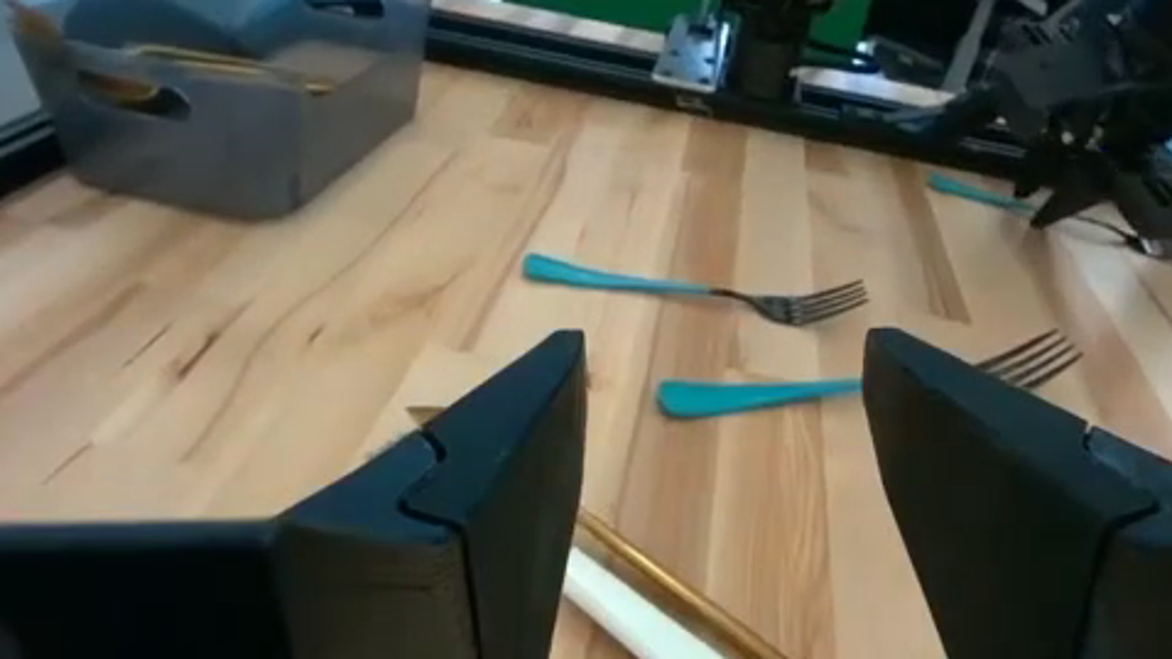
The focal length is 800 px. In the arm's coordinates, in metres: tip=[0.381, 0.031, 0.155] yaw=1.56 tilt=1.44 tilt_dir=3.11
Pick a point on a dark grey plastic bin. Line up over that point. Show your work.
Dark grey plastic bin: pixel (231, 145)
Spot straight below the gripper: below the picture
Gap right in the picture ≈ -0.199 m
Gap up in the picture ≈ 0.263 m
Picture right, in the arm's axes = (cos(yaw), sin(yaw)) = (cos(1.56), sin(1.56)) = (0.011, 1.000)
Picture up, in the arm's axes = (-sin(yaw), cos(yaw)) = (-1.000, 0.011)
Move = gap right · picture right + gap up · picture up = -0.199 · (0.011, 1.000) + 0.263 · (-1.000, 0.011) = (-0.265, -0.196) m
New position = tip + move = (0.381, 0.031) + (-0.265, -0.196) = (0.116, -0.165) m
Length of the move = √((-0.265)² + (-0.196)²) = 0.330 m
Lined up before moving (within 0.02 m)? 0.330 ≥ 0.02, so no
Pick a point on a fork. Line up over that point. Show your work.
Fork: pixel (790, 309)
Spot straight below the gripper: below the picture
Gap right in the picture ≈ 0.084 m
Gap up in the picture ≈ 0.255 m
Picture right, in the arm's axes = (cos(yaw), sin(yaw)) = (cos(1.56), sin(1.56)) = (0.011, 1.000)
Picture up, in the arm's axes = (-sin(yaw), cos(yaw)) = (-1.000, 0.011)
Move = gap right · picture right + gap up · picture up = 0.084 · (0.011, 1.000) + 0.255 · (-1.000, 0.011) = (-0.254, 0.087) m
New position = tip + move = (0.381, 0.031) + (-0.254, 0.087) = (0.127, 0.118) m
Length of the move = √((-0.254)² + 0.087²) = 0.268 m
Lined up before moving (within 0.02 m)? 0.268 ≥ 0.02, so no
